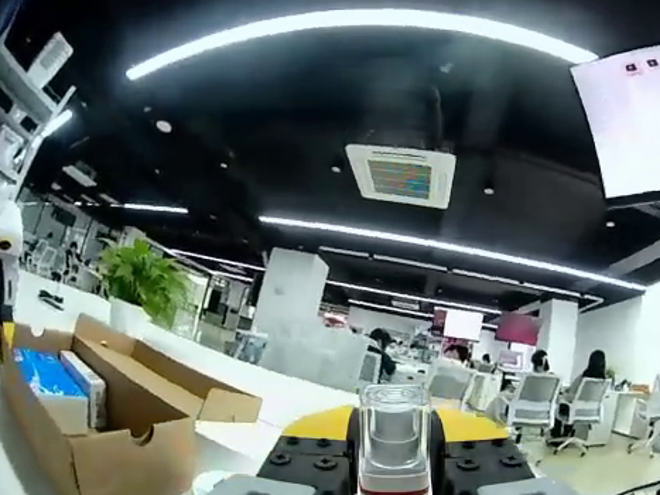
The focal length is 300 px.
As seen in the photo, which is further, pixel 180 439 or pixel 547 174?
pixel 547 174

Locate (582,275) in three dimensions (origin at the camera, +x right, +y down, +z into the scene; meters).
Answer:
(4.014, 0.356, 3.494)

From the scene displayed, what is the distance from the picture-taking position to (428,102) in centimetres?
209.9

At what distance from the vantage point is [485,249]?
155.08 inches

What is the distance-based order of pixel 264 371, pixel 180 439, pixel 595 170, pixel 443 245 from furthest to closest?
pixel 443 245 > pixel 595 170 > pixel 264 371 > pixel 180 439

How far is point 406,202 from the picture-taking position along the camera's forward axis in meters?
3.45

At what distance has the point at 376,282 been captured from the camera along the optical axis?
16.805 ft

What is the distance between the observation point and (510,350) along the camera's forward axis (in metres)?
3.06

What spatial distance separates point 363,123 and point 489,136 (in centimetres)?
111.4

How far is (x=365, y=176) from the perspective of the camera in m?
2.88

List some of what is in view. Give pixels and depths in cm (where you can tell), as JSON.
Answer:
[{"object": "clear cap", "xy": [395, 434]}, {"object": "potted plant", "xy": [142, 277], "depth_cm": 79.7}, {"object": "box", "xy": [93, 460]}]

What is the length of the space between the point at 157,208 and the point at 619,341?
8925 millimetres

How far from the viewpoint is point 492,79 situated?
167.7 cm

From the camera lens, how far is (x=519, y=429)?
2.13 m

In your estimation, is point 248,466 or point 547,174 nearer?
point 248,466

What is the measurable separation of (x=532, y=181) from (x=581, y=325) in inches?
162.63

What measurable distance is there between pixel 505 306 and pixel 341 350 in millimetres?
4842

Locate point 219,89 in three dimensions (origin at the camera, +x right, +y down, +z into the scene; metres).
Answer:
(-1.119, -1.513, 2.449)
